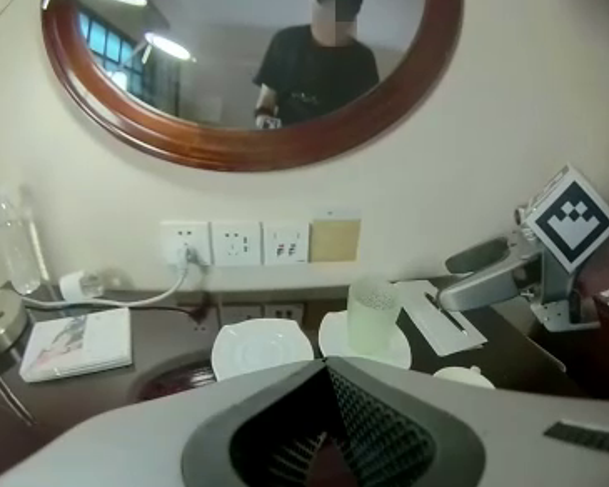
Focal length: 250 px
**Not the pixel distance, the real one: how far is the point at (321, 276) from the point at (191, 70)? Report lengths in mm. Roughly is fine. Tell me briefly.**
Approximately 457 mm.

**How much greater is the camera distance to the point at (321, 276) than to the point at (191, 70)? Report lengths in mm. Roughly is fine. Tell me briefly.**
Roughly 200 mm.

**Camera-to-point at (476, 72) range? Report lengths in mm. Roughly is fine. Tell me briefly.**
Roughly 406 mm.

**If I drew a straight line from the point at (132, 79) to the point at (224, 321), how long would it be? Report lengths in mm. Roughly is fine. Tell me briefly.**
Approximately 439 mm.

